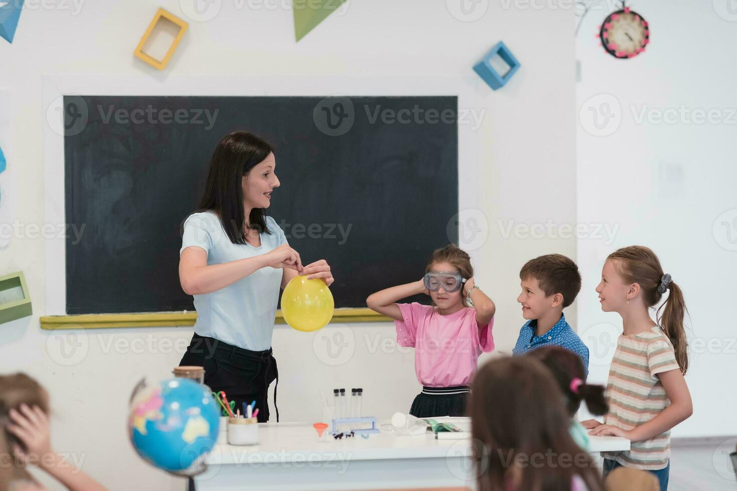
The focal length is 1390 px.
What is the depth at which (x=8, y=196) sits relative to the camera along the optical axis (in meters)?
5.68

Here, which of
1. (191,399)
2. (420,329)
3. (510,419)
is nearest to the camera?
(510,419)

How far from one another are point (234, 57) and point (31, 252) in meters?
1.16

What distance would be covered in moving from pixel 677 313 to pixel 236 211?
1.51m

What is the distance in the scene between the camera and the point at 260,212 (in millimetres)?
5016

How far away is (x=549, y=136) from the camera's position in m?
6.16

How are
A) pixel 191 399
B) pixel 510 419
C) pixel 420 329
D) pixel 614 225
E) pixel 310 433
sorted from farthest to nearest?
pixel 614 225 > pixel 420 329 > pixel 310 433 > pixel 191 399 > pixel 510 419

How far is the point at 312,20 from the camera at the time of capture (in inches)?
233

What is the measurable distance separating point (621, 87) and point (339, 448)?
5.20 m

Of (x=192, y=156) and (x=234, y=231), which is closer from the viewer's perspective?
(x=234, y=231)

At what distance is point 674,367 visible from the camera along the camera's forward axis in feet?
13.7

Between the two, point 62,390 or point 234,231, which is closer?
point 234,231

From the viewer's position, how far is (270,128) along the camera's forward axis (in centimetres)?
589

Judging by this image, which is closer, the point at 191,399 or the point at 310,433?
the point at 191,399

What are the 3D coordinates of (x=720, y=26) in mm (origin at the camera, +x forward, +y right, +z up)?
(8461, 2139, 1329)

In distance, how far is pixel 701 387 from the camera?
8.52 meters

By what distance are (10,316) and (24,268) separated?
0.23 meters

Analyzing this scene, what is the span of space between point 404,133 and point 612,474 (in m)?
3.36

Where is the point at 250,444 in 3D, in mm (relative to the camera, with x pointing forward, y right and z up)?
(3721, -314, -531)

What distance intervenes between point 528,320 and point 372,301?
66 centimetres

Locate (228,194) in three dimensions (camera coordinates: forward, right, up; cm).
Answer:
(475, -48, 17)

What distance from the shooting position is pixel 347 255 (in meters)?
5.98

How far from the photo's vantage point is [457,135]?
607 cm
